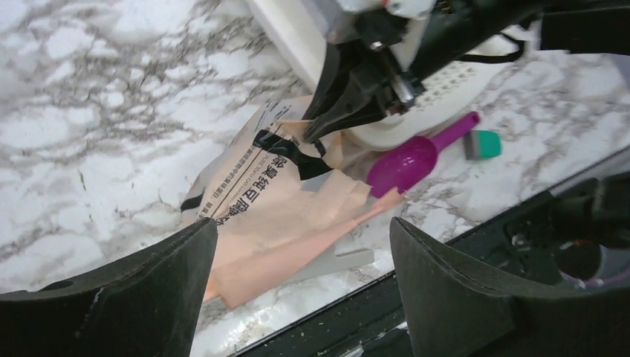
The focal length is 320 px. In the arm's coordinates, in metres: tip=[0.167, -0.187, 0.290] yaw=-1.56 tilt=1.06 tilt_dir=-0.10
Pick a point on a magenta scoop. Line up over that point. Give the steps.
Magenta scoop: at (406, 165)
Going straight down, the gripper lands at: (281, 230)
Error right in the picture ≈ 0.189 m
Error up in the picture ≈ 0.096 m
Picture right, in the arm's axes = (cos(yaw), sin(yaw)) = (cos(-1.56), sin(-1.56)) = (0.011, -1.000)
Picture up, in the arm's axes = (-sin(yaw), cos(yaw)) = (1.000, 0.011)
Move = error right · picture right + error up · picture up = 0.189 · (0.011, -1.000) + 0.096 · (1.000, 0.011) = (0.098, -0.188) m
Target = tip + move = (0.167, -0.187) + (0.098, -0.188) = (0.265, -0.375) m
Distance to move = √(0.098² + (-0.188)²) = 0.212 m
Lined up to begin with (within 0.02 m)? 0.212 ≥ 0.02, so no
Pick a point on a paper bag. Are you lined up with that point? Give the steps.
Paper bag: at (278, 196)
Going straight down, the gripper lands at: (281, 230)
Error right in the picture ≈ -0.002 m
Error up in the picture ≈ 0.028 m
Picture right, in the arm's axes = (cos(yaw), sin(yaw)) = (cos(-1.56), sin(-1.56)) = (0.011, -1.000)
Picture up, in the arm's axes = (-sin(yaw), cos(yaw)) = (1.000, 0.011)
Move = error right · picture right + error up · picture up = -0.002 · (0.011, -1.000) + 0.028 · (1.000, 0.011) = (0.028, 0.002) m
Target = tip + move = (0.167, -0.187) + (0.028, 0.002) = (0.195, -0.185) m
Distance to move = √(0.028² + 0.002²) = 0.028 m
Lined up (within 0.02 m)? 0.028 ≥ 0.02, so no
